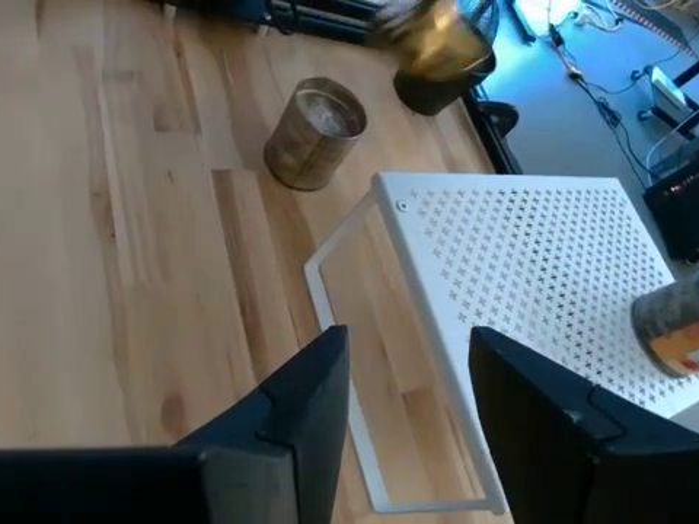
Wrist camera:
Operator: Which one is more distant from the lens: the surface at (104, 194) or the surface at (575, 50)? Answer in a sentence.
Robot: Out of the surface at (104, 194) and the surface at (575, 50), the one further from the camera is the surface at (575, 50).
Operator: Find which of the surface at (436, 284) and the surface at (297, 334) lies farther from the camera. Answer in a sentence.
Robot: As for the surface at (436, 284) and the surface at (297, 334), the farther away is the surface at (297, 334).
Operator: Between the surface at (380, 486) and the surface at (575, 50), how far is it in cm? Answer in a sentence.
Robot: The straight-line distance between the surface at (575, 50) and the surface at (380, 486) is 358.6 centimeters.
